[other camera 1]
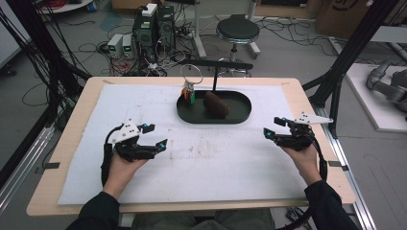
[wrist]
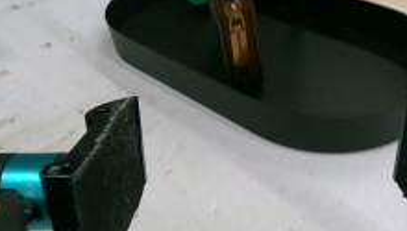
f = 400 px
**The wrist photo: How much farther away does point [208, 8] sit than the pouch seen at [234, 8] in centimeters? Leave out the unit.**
17.2

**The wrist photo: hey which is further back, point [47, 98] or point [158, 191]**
point [47, 98]

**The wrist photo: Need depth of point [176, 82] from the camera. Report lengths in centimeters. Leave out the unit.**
30.5

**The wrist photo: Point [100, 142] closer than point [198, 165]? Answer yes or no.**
Yes.

